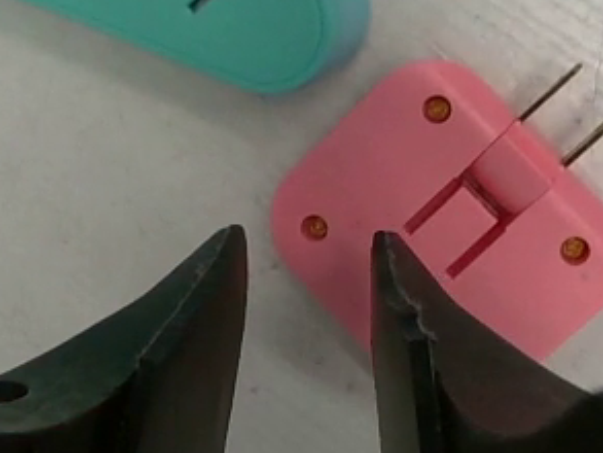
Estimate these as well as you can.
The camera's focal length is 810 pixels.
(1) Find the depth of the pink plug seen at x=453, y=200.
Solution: Approximately 164 mm.
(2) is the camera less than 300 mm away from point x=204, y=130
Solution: yes
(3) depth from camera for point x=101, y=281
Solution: 203 mm from the camera.
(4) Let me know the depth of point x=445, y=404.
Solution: It's about 75 mm away.
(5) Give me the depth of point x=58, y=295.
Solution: 206 mm, roughly.
